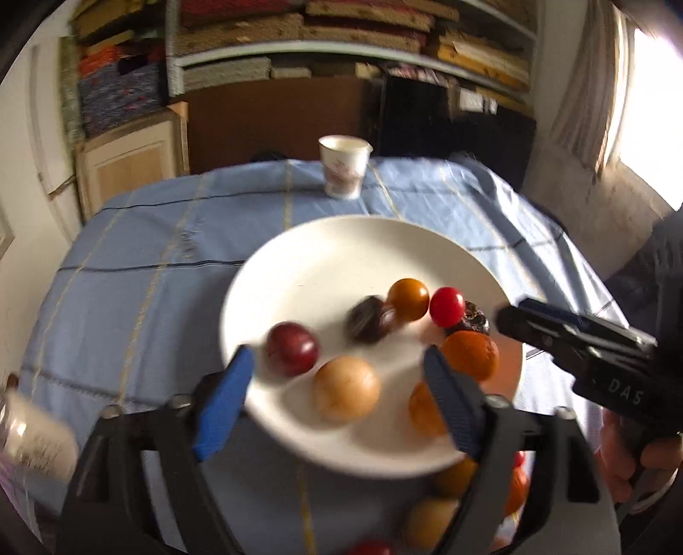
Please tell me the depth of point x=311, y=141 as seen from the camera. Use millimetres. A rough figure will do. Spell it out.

one thousand fifty-five millimetres

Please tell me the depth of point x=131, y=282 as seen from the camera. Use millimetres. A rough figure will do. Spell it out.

two hundred forty-three millimetres

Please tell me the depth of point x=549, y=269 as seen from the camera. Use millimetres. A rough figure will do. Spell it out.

two hundred eighty-nine millimetres

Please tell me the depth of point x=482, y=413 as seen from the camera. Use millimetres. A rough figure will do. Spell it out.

sixty-seven millimetres

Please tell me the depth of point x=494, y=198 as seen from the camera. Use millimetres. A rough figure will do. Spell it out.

four hundred twenty-eight millimetres

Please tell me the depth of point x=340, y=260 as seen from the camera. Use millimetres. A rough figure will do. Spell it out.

two hundred seventy-eight millimetres

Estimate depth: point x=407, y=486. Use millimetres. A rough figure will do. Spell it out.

one hundred thirty-eight millimetres

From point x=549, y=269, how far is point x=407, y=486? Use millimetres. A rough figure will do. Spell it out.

three hundred forty millimetres

